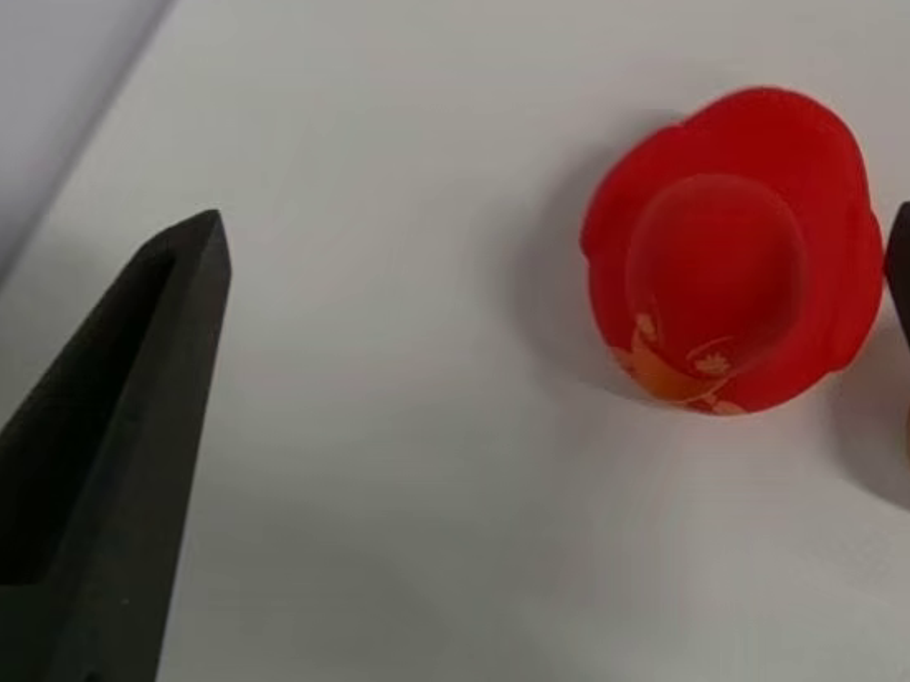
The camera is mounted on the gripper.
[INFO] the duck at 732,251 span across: 4.9 centimetres.
